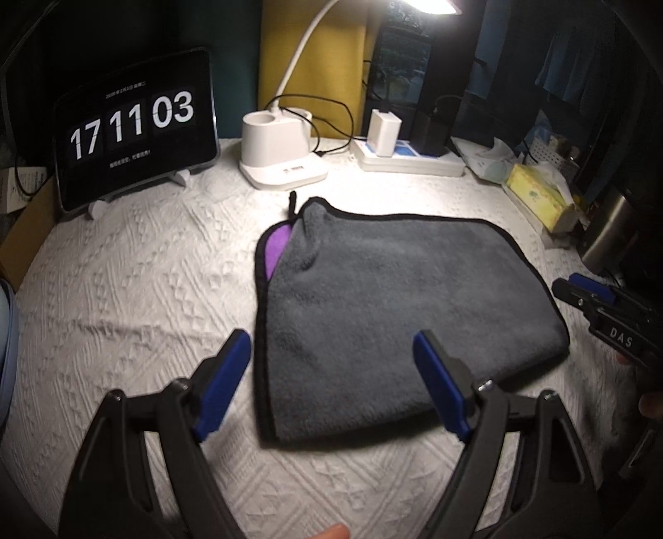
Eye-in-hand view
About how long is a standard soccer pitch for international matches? It is usually between 100 and 110 metres long.
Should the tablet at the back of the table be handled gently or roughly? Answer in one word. Gently
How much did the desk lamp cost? I can't tell the lamp's price from a photo.
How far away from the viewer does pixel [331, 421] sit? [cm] ~12.3 centimeters.
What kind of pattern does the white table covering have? Raised, textured zigzags and diamonds
